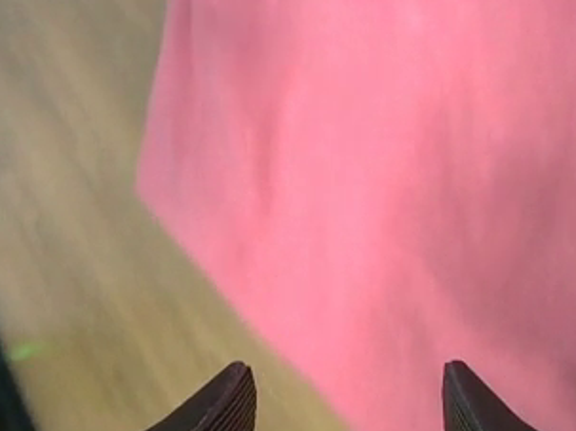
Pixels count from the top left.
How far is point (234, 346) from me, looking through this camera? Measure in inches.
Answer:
11.1
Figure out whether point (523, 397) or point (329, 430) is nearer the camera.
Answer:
point (523, 397)
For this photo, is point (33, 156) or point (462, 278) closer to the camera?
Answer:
point (462, 278)
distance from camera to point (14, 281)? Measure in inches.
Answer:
18.5
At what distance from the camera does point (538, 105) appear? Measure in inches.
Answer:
6.9
